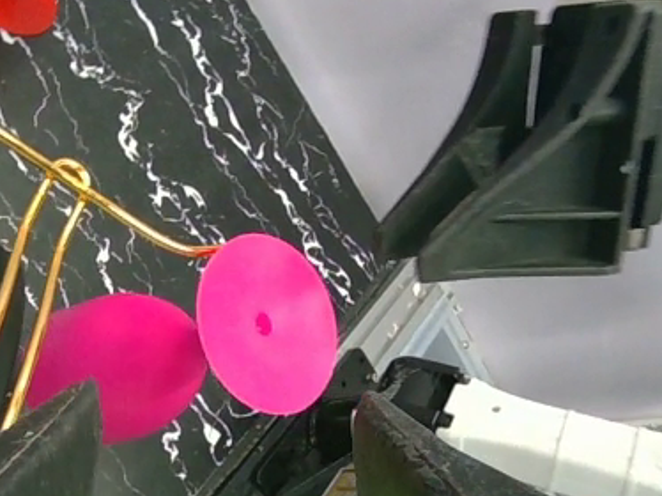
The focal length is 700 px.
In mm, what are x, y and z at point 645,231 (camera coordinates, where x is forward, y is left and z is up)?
(301, -126, 6)

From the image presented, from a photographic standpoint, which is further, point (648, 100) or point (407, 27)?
point (407, 27)

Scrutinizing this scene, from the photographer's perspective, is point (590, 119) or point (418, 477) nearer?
point (418, 477)

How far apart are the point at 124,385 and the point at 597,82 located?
0.771ft

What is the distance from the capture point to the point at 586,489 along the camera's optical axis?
1.630 feet

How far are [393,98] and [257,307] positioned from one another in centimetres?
53.0

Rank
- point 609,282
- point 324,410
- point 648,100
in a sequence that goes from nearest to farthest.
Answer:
point 648,100 → point 324,410 → point 609,282

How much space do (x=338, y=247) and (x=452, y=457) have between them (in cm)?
65.7

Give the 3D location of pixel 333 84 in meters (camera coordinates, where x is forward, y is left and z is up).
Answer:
(0.794, -0.001, 0.179)

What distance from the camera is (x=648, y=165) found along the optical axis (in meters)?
0.293

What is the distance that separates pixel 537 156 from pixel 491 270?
46 mm

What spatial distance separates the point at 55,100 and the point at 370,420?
0.498m

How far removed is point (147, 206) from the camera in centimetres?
58.5

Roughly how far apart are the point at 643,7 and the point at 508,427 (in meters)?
0.345

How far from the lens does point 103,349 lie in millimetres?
322

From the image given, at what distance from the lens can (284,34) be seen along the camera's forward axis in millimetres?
774

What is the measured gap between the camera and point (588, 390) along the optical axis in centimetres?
87.2

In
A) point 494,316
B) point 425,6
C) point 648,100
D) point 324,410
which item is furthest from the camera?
point 494,316

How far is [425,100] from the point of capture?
29.82 inches

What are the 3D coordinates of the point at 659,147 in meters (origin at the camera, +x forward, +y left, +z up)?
(0.290, -0.125, 0.038)

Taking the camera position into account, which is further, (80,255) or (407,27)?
(407,27)

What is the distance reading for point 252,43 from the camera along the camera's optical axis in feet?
2.429

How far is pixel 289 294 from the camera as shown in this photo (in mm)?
297
